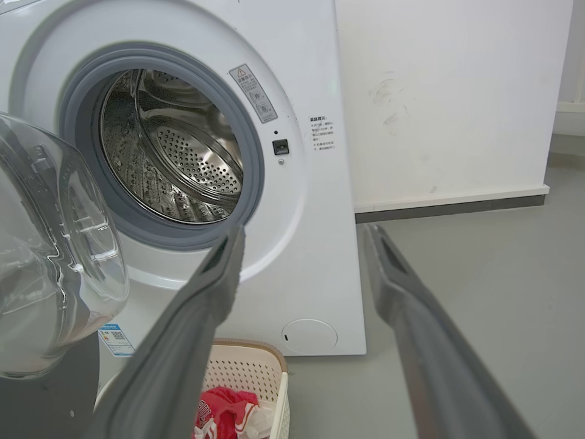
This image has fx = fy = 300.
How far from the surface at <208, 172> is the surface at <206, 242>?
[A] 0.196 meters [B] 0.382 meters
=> B
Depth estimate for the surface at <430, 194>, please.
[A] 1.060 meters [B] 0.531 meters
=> A
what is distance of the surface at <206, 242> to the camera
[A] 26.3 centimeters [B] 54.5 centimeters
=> B
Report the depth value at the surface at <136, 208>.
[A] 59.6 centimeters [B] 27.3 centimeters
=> A
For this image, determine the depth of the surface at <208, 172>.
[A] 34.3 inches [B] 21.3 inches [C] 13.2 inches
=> A
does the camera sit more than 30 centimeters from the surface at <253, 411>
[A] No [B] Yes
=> B
